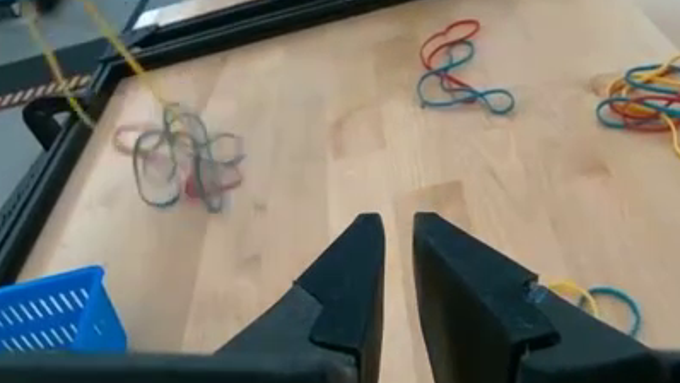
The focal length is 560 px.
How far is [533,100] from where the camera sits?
0.417 meters

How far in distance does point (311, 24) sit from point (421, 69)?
0.557 feet

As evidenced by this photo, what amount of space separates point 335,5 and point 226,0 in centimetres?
18.5

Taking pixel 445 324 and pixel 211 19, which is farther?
pixel 211 19

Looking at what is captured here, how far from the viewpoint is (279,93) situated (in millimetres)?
522

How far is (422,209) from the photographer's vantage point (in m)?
0.371

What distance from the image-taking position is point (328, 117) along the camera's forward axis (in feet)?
1.553

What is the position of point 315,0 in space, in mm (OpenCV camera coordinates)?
(-28, -217, 617)

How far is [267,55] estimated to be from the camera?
0.581 m

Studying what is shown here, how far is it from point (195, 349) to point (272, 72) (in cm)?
30.3

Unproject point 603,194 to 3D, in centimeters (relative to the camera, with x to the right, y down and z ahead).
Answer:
(16.2, 0.1, 33.8)

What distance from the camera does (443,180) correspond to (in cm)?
38.5

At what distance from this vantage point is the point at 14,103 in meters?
2.682

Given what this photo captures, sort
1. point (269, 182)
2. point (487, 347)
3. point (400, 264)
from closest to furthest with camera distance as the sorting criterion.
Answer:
point (487, 347) < point (400, 264) < point (269, 182)

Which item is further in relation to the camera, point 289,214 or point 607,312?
point 289,214

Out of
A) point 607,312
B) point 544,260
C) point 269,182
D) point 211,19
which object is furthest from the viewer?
point 211,19

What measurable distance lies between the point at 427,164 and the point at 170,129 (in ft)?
0.863

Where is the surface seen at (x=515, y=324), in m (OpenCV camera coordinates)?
(0.020, 0.015, 0.064)

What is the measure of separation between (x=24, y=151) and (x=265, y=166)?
7.351 ft

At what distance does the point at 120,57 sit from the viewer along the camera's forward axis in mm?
635

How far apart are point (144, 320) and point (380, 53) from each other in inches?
12.31

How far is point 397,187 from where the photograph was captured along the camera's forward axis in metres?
0.392

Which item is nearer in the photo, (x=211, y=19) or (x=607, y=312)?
(x=607, y=312)
